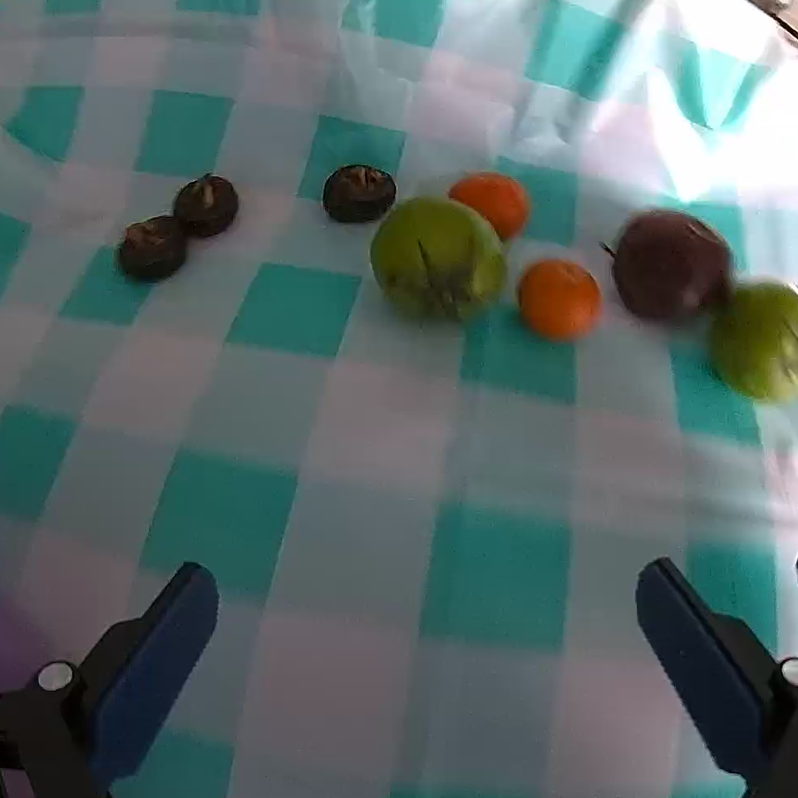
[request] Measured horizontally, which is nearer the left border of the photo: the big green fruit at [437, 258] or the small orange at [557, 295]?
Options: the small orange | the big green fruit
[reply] the big green fruit
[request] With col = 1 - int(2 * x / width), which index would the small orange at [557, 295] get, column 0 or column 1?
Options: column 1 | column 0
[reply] column 0
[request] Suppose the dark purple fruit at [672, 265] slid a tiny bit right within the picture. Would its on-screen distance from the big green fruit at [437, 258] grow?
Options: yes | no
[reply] yes
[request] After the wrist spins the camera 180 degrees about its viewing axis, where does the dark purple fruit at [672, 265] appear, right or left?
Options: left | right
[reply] left
